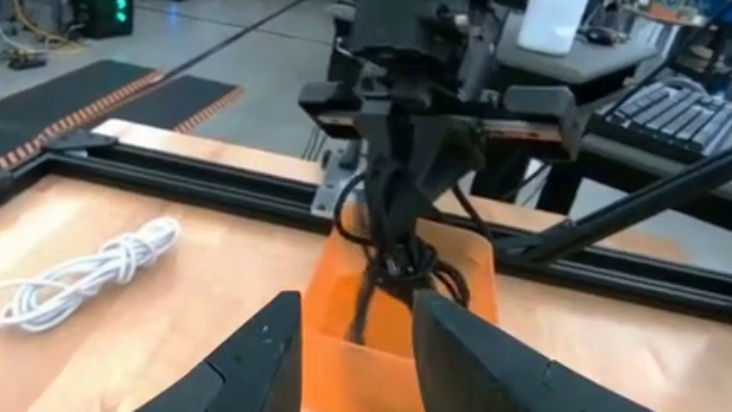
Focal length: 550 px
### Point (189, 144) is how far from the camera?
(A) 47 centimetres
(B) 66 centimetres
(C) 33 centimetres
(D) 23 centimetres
B

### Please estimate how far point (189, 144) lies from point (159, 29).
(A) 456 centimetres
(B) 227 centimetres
A

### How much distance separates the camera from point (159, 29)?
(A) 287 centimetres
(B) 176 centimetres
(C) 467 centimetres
C

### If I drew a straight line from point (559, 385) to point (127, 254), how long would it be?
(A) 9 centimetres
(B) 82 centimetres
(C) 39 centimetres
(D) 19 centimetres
C

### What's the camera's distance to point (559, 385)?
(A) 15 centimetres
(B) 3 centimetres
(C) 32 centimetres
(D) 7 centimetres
D

